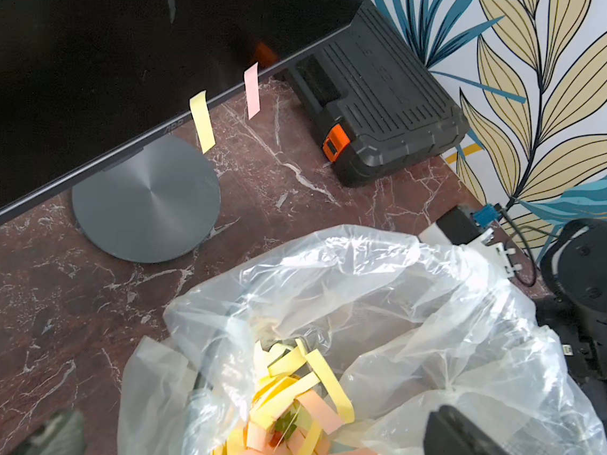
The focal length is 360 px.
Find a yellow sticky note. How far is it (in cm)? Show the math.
Location: (314, 358)
Endpoints: (311, 351), (352, 422)
Size in the image = √((352 - 311)² + (422 - 351)²) = 82 px
Actual size ≈ 8.0 cm
Distance = focal length × actual size / size in the image = 360 × 8.0 / 82 = 35.1 cm
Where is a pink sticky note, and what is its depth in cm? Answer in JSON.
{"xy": [253, 70], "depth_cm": 39.4}
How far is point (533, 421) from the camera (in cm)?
24.6
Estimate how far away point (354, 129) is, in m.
0.565
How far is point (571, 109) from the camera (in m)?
0.571
